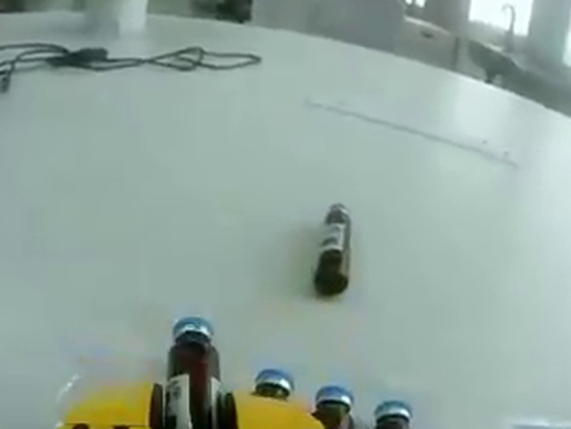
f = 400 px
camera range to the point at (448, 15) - 401.6 centimetres.
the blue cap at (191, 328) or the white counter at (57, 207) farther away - The white counter.
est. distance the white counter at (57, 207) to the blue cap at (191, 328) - 15.9 centimetres.
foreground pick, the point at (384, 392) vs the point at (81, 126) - The point at (384, 392).
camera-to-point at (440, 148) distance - 42.2 centimetres.
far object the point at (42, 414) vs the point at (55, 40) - The point at (55, 40).
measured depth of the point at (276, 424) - 8.7 centimetres.
